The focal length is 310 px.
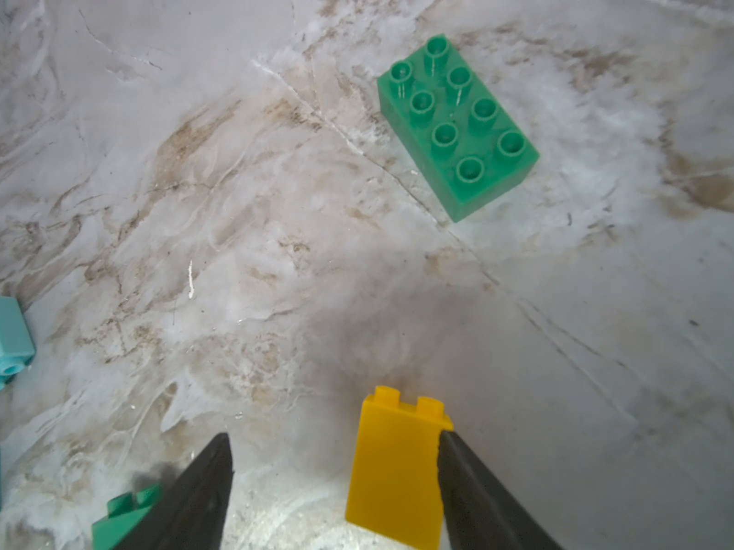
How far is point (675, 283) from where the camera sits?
0.394 ft

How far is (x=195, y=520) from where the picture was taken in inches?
2.67

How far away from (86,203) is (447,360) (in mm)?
216

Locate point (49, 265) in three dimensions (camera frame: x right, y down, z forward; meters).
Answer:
(-0.189, -0.005, 0.164)

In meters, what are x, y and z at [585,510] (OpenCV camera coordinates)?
(0.072, 0.074, 0.112)

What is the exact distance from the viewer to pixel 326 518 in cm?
12.2

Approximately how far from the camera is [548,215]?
130mm

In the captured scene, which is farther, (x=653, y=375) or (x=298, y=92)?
(x=298, y=92)

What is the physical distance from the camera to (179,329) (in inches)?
5.72

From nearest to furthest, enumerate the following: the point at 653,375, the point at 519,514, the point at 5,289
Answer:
the point at 519,514 < the point at 653,375 < the point at 5,289

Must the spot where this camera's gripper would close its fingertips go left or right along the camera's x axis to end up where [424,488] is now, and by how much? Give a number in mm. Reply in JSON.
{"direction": "right", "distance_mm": 28}

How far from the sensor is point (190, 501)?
0.07m

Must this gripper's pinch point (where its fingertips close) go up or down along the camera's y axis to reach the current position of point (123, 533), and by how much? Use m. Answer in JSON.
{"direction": "down", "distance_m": 0.049}

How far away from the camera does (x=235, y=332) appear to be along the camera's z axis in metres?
0.14

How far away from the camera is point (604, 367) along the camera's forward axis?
0.389 feet

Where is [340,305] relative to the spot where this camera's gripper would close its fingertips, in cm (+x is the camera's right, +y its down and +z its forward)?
(-0.3, -3.8, 4.1)

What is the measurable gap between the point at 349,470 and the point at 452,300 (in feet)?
0.25

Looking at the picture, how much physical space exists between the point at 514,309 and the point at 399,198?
63 mm

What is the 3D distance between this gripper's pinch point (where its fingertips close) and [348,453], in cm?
3.5

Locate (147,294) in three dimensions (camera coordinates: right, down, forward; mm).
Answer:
(-116, 10, 151)

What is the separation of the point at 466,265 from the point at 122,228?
18.2 centimetres

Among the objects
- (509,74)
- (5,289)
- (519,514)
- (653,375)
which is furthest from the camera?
(5,289)

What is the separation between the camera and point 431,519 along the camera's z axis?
0.344ft

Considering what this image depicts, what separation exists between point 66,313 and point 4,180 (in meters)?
0.11

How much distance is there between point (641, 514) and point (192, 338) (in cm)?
18.2

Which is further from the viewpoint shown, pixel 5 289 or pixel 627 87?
pixel 5 289
